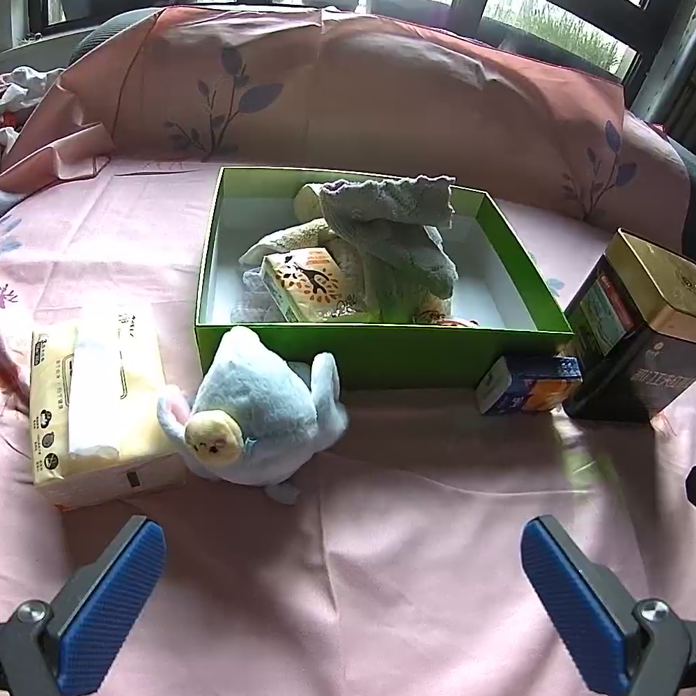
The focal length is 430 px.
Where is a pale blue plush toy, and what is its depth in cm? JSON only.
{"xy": [259, 422], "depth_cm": 18.6}
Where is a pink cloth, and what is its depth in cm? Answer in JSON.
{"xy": [352, 658], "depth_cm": 20.5}
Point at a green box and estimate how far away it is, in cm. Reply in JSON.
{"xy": [499, 287], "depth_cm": 38.7}
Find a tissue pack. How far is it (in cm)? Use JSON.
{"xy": [135, 460], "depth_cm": 20.2}
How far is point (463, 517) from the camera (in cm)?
26.8
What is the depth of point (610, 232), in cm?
59.4
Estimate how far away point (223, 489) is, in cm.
24.8
